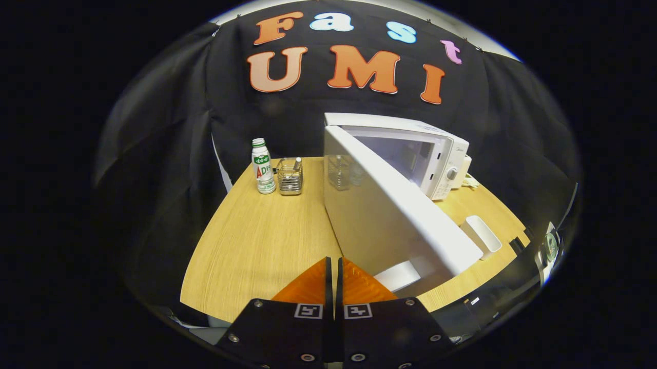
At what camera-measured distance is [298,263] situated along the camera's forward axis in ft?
1.018

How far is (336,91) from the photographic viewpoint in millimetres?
685

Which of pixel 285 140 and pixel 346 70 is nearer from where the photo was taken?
pixel 346 70

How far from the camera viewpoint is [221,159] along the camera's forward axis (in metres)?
0.821

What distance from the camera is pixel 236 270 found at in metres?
0.267

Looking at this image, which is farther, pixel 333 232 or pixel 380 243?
pixel 333 232

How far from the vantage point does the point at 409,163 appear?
0.541 metres

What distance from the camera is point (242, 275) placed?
25.9 cm

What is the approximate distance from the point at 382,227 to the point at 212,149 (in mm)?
973

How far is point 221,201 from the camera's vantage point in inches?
33.58

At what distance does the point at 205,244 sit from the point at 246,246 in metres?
0.117

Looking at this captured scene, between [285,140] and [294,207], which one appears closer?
[294,207]

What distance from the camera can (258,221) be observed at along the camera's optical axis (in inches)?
16.21

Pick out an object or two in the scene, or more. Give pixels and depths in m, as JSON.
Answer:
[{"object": "bottle", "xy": [263, 166], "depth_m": 0.468}]

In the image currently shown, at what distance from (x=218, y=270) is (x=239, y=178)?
1.498ft

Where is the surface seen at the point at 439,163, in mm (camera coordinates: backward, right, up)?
(-432, 323, 97)

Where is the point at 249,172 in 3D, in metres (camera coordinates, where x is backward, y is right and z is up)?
(-0.658, -0.360, 0.091)

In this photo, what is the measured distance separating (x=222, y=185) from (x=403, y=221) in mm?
1031
